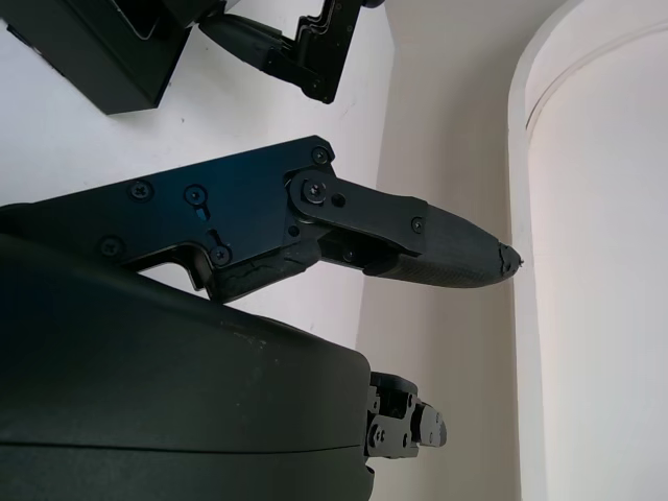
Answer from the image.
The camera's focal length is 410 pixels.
Q: I need to know if point (x=531, y=451) is closer than 0.4 meters to the camera. (yes/no)
A: No
Q: Distance of point (x=451, y=476) from camera < 0.3 meters? (yes/no)
A: No
Q: How much distance separates the camera from point (x=264, y=227)? I need it in metres.
A: ~0.083 meters
Q: At what distance from the camera does point (x=474, y=459) appear? I need it in metres.
A: ~0.691 meters
Q: Need the closer of point (x=593, y=461) and point (x=7, y=164) to the camera.
A: Point (x=7, y=164)
